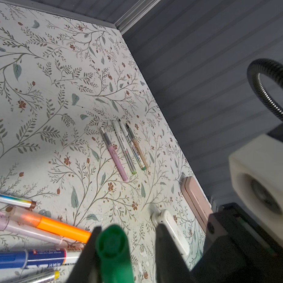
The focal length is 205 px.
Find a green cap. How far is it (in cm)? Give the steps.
Pixel: (114, 255)
Edge pixels: (99, 266), (131, 261)
Apparent size = √((131 - 99)² + (266 - 261)²) = 32 px
Actual size ≈ 1.1 cm
Depth = focal length × actual size / apparent size = 205 × 1.1 / 32 = 7.0 cm
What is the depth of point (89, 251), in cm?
7.6
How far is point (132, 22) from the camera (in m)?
0.791
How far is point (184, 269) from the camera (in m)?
0.068
